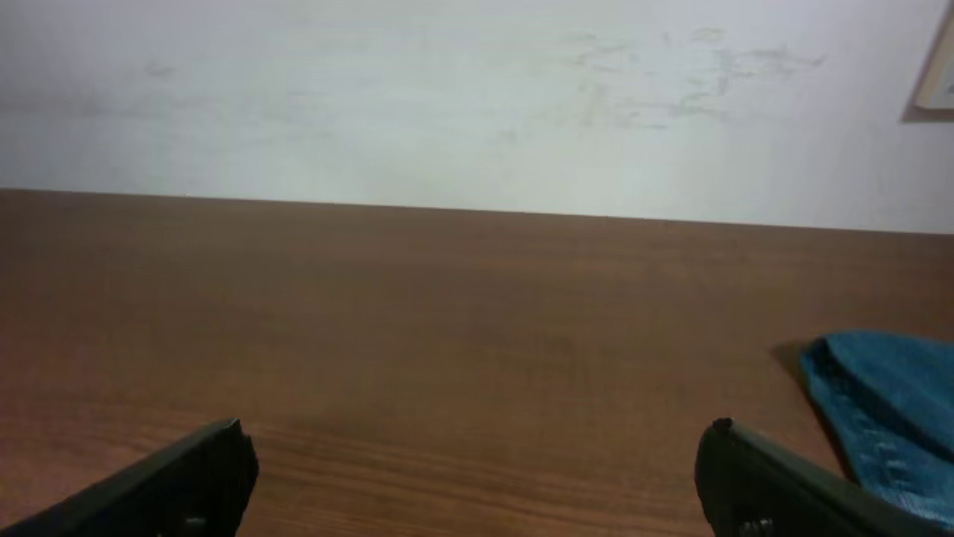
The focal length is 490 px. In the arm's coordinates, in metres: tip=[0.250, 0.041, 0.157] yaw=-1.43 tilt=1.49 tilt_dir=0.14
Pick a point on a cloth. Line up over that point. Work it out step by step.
Cloth: at (880, 375)
Spot straight below the gripper: below the image
Error right in the image ≈ 0.263 m
Error up in the image ≈ 0.175 m
Image right, in the arm's axes = (cos(yaw), sin(yaw)) = (cos(-1.43), sin(-1.43)) = (0.140, -0.990)
Image up, in the arm's axes = (-sin(yaw), cos(yaw)) = (0.990, 0.140)
Move = error right * image right + error up * image up = 0.263 * (0.140, -0.990) + 0.175 * (0.990, 0.140) = (0.210, -0.236) m
Target = tip + move = (0.250, 0.041) + (0.210, -0.236) = (0.460, -0.195) m
Length of the move = sqrt(0.210^2 + (-0.236)^2) = 0.316 m
Already lined up (within 0.02 m)? 0.316 >= 0.02, so no
